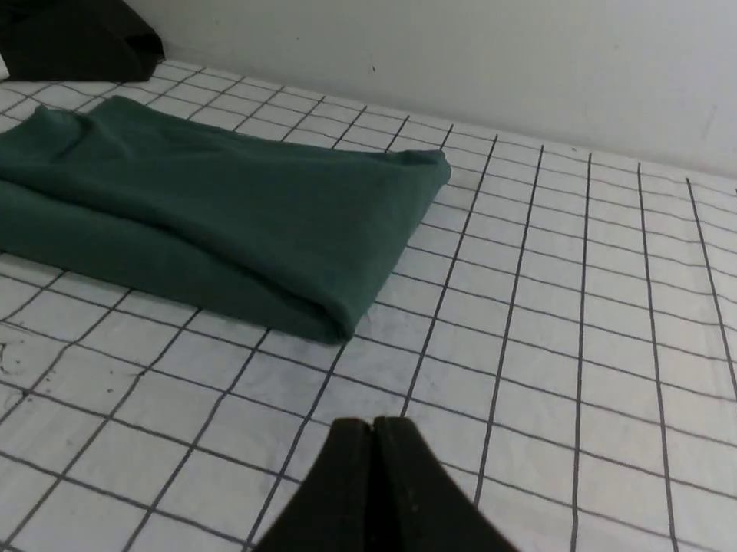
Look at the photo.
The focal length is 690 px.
how far is the spot at pixel (322, 27) from the spot at pixel (94, 468) in real life
In centimetres, please. 55.9cm
I'd like to know the distance between the spot at pixel (659, 268) and the spot at pixel (219, 482). In centimetres, please. 38.9cm
Next, the distance between the spot at pixel (366, 323) and the spot at pixel (84, 223). In centimetres, please. 19.2cm
Estimate how far from the lens the spot at pixel (322, 27) is. In centimetres, please. 75.1cm
I'd like to know how much farther the spot at pixel (165, 51) is than the spot at pixel (659, 268) from where the camera is. In centimetres, please. 25.4cm
In terms of distance to the camera, which is greater: the spot at pixel (219, 482) or the spot at pixel (84, 223)? the spot at pixel (84, 223)
